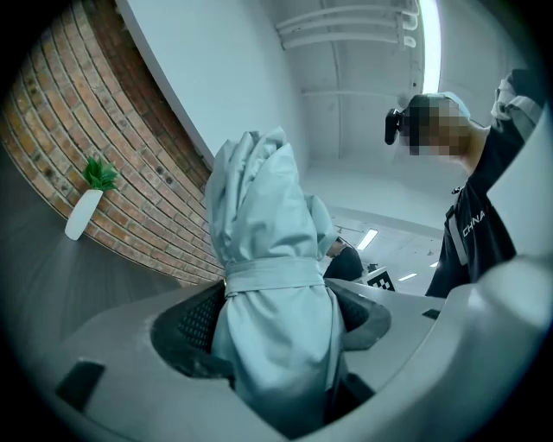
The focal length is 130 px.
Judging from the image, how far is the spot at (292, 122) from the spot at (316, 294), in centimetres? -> 169.6 cm
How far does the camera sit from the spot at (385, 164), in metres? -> 1.655 m
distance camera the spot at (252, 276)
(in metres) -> 0.092 m
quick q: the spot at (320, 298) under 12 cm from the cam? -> Yes
